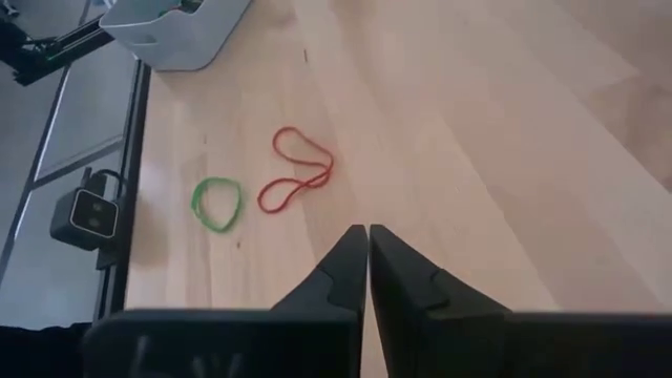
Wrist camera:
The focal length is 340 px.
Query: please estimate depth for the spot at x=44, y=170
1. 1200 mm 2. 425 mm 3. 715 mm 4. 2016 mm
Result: 4
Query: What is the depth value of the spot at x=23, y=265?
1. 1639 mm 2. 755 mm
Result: 1
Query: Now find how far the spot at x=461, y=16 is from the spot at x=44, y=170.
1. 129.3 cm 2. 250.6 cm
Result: 2
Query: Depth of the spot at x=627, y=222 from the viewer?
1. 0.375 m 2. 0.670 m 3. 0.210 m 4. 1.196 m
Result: 3
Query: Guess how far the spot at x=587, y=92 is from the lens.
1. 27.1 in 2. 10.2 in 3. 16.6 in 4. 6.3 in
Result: 2
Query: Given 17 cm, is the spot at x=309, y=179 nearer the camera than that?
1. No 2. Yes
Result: 1
